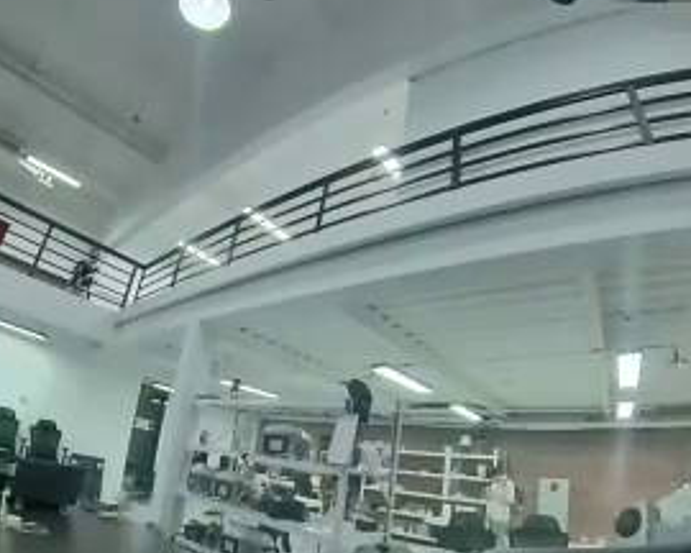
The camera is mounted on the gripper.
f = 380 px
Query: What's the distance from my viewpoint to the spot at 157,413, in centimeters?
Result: ~737.5 centimeters.
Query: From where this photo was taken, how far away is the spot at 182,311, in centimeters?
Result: ~408.3 centimeters.
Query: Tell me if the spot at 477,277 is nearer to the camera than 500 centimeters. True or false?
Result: True.
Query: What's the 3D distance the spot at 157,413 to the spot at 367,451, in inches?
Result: ~261.9 inches.
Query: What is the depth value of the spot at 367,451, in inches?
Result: ~95.0 inches.
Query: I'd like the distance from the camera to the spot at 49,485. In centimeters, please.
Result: ~131.0 centimeters.
